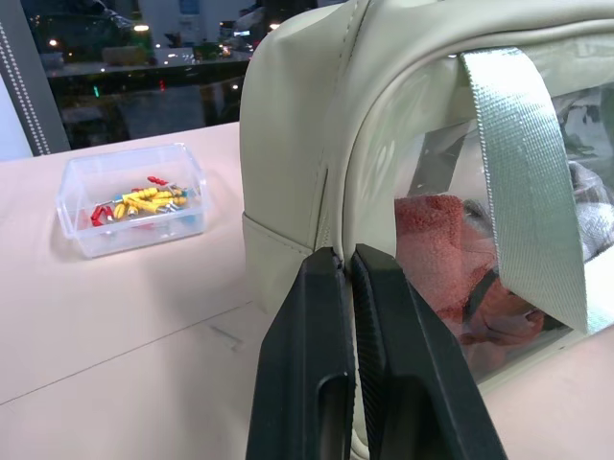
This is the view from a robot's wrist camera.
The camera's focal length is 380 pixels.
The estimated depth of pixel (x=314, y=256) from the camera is 9.0 cm.
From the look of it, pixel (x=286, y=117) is 13.2 cm from the camera.
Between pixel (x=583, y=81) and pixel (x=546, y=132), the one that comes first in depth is pixel (x=546, y=132).
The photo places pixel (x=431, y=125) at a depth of 11.4 cm.
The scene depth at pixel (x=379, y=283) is 7.6 cm.
